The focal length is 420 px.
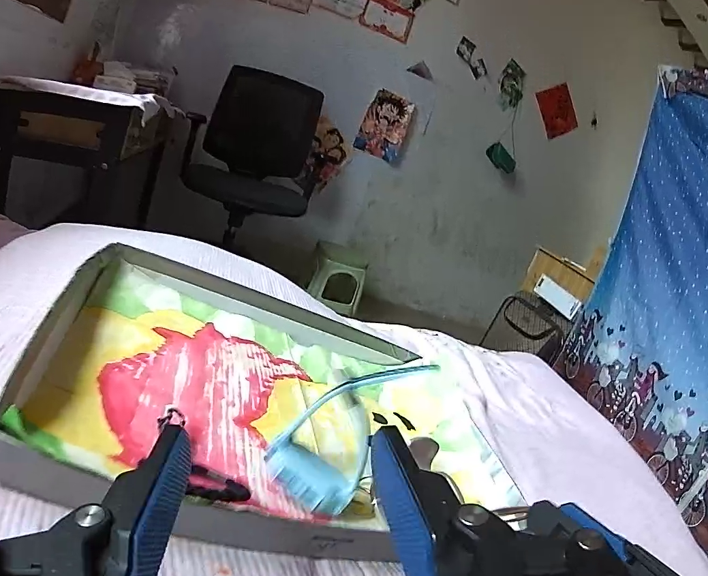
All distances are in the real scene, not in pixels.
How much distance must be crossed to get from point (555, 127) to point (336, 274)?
5.938 ft

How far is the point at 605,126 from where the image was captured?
2.506 m

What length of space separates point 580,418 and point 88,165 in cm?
110.3

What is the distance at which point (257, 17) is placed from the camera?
67.06 inches

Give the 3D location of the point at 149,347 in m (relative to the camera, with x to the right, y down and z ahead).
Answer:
(-0.142, 0.041, 0.267)

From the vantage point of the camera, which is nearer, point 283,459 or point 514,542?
point 514,542

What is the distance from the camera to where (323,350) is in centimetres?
41.2

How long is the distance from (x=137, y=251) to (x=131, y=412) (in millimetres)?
172

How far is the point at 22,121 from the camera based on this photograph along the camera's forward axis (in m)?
0.694

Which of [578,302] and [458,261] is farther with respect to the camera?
[458,261]

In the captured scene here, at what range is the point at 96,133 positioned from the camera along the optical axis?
2.538ft

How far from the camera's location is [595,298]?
1339mm

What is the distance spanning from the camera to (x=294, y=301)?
1.689 ft

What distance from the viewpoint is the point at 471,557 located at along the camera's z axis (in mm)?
67

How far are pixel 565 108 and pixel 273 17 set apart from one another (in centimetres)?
189.0

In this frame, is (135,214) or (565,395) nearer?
(565,395)

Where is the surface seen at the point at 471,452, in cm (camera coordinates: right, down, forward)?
(10.9, 14.3, 34.6)
